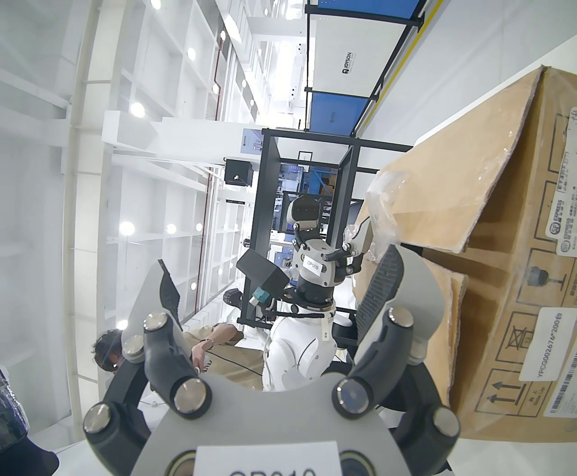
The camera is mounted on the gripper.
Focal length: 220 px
Tell me if the box at pixel x=518, y=216 is farther away than the surface at x=83, y=290. -> no
Tell me how far into the scene the surface at x=335, y=368 sits, measured from the camera. I need it in inches. -> 32.5 inches
Depth of the surface at x=331, y=239 minus depth of the surface at x=404, y=201, in inches? -> 32.8 inches
Guess how far the surface at x=79, y=345 is from the lens. I need it in inches. -> 132.8 inches
So how far away from us is the surface at x=376, y=300 in this picture, in inches? -> 3.5 inches
How far back from the lens is the surface at x=184, y=13, in inches? -> 142.1 inches
